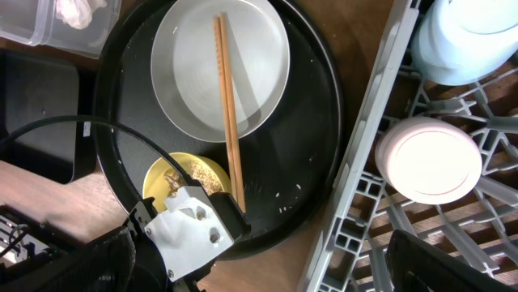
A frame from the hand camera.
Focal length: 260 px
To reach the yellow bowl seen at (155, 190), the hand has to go left.
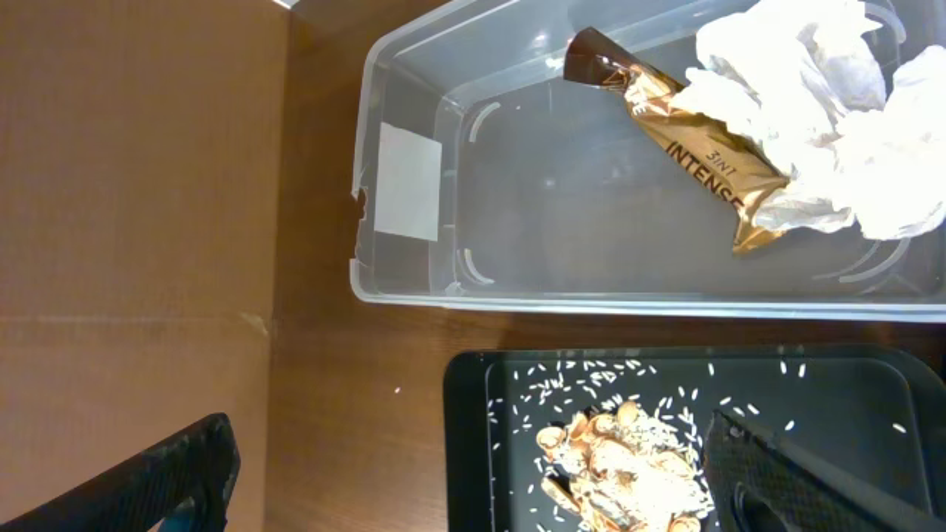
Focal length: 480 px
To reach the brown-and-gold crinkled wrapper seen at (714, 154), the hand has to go right.
